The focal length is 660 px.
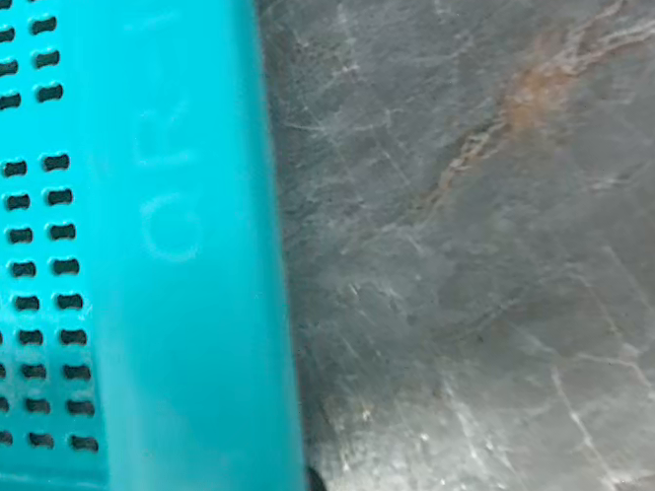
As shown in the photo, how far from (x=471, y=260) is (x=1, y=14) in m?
0.130

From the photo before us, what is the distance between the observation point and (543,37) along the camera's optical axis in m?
0.142

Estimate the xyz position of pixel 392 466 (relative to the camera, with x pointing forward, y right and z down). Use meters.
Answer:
(0.161, 0.013, 0.044)

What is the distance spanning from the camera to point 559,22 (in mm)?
140

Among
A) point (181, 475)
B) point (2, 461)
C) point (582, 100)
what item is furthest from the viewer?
point (2, 461)

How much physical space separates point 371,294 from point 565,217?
44mm

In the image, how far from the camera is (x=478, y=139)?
148 millimetres

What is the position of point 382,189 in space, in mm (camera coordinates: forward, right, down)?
(155, 12, -13)

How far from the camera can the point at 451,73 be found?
148 millimetres

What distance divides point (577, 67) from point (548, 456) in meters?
0.074

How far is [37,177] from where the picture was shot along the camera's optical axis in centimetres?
16.1

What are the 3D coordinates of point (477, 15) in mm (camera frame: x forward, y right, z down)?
(144, 32, -47)

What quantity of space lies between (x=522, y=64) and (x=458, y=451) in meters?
0.078

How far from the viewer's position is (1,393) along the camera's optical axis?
0.168 meters

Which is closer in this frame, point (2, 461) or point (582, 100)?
point (582, 100)

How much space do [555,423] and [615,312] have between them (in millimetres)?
24

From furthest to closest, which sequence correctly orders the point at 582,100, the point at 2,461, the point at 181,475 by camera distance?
the point at 2,461
the point at 582,100
the point at 181,475

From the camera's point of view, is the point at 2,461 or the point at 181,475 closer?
the point at 181,475

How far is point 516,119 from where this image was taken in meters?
0.145

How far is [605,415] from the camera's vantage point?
14.7 cm

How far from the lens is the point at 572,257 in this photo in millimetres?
145

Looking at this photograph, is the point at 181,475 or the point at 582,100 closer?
the point at 181,475

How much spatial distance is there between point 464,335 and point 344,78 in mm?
59
